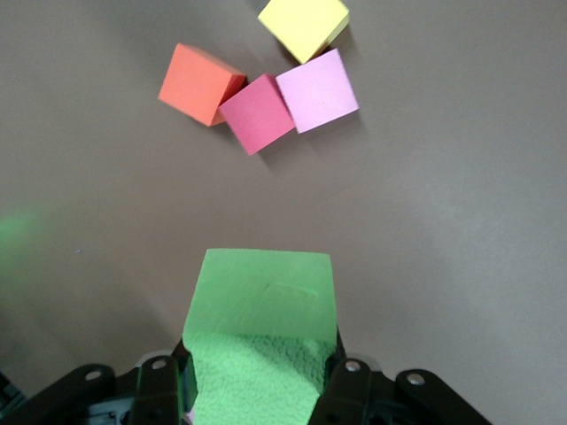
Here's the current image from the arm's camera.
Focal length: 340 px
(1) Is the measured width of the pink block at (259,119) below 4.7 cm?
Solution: No.
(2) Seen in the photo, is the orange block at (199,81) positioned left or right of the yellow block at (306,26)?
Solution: Left.
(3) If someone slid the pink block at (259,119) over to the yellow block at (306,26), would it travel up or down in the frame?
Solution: Up.
